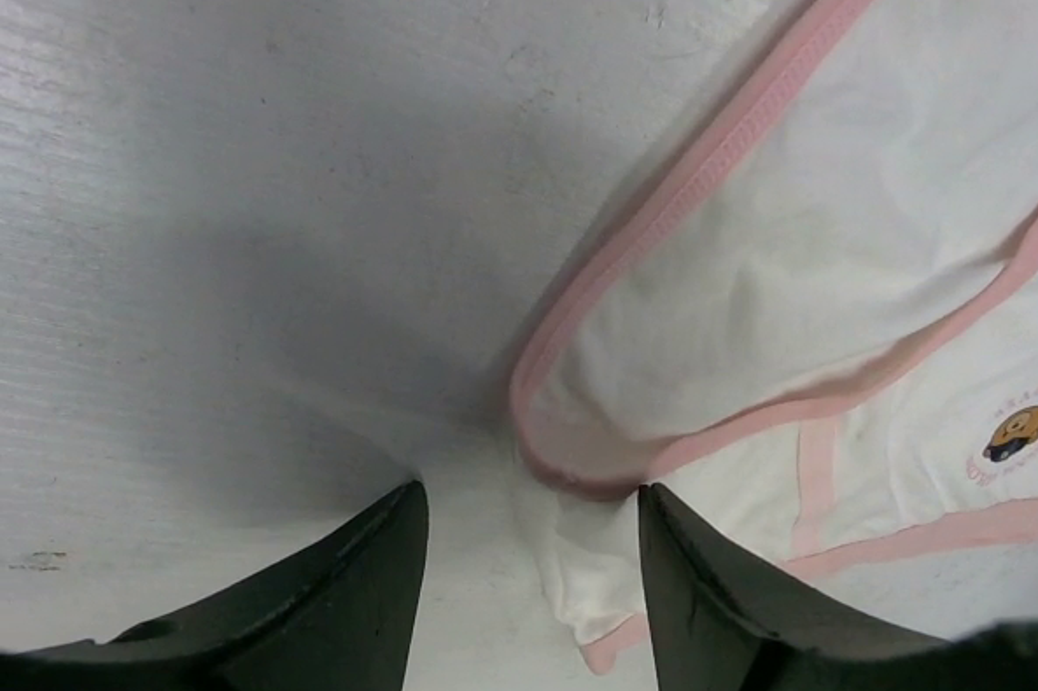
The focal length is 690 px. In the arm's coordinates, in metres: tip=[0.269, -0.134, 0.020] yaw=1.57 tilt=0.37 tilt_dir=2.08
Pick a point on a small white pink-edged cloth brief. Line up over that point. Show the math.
Small white pink-edged cloth brief: at (846, 333)
Where the gripper would land: (522, 468)
Error right in the picture ≈ 0.079 m
Error up in the picture ≈ 0.021 m
Picture right, in the arm's axes = (cos(yaw), sin(yaw)) = (cos(1.57), sin(1.57)) = (0.001, 1.000)
Picture up, in the arm's axes = (-sin(yaw), cos(yaw)) = (-1.000, 0.001)
Move = error right * picture right + error up * picture up = 0.079 * (0.001, 1.000) + 0.021 * (-1.000, 0.001) = (-0.021, 0.079) m
New position = tip + move = (0.269, -0.134) + (-0.021, 0.079) = (0.248, -0.055) m
Length of the move = sqrt((-0.021)^2 + 0.079^2) = 0.082 m
Lined up before the move (within 0.02 m)? 0.082 >= 0.02, so no
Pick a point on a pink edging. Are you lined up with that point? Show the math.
Pink edging: at (788, 67)
Where the gripper would land: (522, 468)
Error right in the picture ≈ 0.048 m
Error up in the picture ≈ 0.080 m
Picture right, in the arm's axes = (cos(yaw), sin(yaw)) = (cos(1.57), sin(1.57)) = (0.001, 1.000)
Picture up, in the arm's axes = (-sin(yaw), cos(yaw)) = (-1.000, 0.001)
Move = error right * picture right + error up * picture up = 0.048 * (0.001, 1.000) + 0.080 * (-1.000, 0.001) = (-0.080, 0.048) m
New position = tip + move = (0.269, -0.134) + (-0.080, 0.048) = (0.189, -0.086) m
Length of the move = sqrt((-0.080)^2 + 0.048^2) = 0.093 m
Lined up (within 0.02 m)? 0.093 >= 0.02, so no
